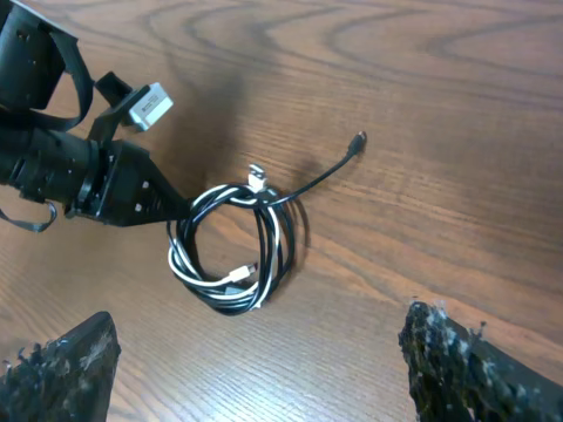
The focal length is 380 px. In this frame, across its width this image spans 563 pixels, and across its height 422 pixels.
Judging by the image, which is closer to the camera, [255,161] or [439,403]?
[439,403]

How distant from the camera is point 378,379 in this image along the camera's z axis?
0.293 meters

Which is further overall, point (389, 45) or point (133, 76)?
point (133, 76)

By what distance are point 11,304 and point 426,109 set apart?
505 millimetres

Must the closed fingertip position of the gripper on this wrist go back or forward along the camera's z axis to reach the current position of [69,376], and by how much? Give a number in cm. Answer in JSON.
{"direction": "back", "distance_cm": 2.3}

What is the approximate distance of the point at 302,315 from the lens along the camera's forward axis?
325mm

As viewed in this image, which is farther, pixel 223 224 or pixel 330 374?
pixel 223 224

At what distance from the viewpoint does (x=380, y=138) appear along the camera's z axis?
14.14 inches

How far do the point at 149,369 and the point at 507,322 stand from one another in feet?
0.984

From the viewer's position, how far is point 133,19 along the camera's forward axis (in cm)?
54.2

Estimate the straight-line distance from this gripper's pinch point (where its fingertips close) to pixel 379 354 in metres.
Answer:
0.233

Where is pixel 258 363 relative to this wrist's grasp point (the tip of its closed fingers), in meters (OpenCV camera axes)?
(-0.012, 0.095, 0.228)

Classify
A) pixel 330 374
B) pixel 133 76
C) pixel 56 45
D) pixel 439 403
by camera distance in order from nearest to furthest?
pixel 439 403, pixel 56 45, pixel 330 374, pixel 133 76

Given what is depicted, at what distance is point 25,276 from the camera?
0.437m

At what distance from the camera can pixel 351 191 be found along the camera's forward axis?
1.149 ft

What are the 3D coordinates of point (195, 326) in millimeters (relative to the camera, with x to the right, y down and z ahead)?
(-81, 108, 350)

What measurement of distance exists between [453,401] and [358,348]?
251 mm

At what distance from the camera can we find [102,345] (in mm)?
86

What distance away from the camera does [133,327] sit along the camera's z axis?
369mm

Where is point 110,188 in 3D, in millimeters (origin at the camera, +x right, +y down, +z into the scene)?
(-132, -18, 284)

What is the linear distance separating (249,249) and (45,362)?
0.960ft

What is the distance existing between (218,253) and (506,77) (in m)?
0.301

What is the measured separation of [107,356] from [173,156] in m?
0.364

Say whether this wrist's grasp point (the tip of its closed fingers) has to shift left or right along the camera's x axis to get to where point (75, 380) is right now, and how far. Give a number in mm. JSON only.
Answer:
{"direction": "left", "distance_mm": 34}

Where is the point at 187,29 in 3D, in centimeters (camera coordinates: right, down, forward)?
(-12.6, -24.2, 49.6)

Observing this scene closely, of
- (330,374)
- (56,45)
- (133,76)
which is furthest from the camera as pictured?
(133,76)

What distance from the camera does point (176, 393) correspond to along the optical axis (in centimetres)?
33.4
